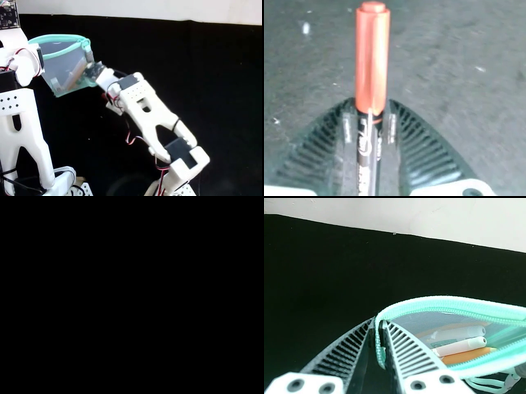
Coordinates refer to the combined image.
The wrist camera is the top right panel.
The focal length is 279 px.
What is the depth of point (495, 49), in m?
0.181
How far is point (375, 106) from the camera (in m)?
0.127
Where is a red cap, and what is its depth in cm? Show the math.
Pixel: (372, 55)
Edges: (372, 112), (373, 1)
Apparent size = sqrt((373 - 372)^2 + (112 - 1)^2) = 111 px
Real size: about 4.9 cm
Depth = focal length * real size / apparent size = 279 * 4.9 / 111 = 12.3 cm
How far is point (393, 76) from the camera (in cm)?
17.8
